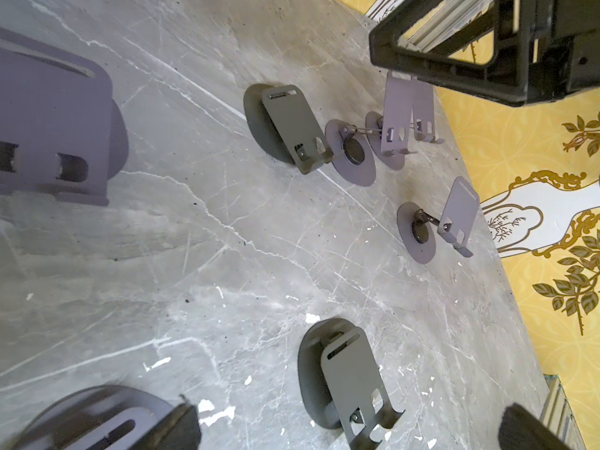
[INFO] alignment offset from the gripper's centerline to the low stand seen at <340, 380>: 0.3 cm left; 11.4 cm down
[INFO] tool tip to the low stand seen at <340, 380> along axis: 11.4 cm
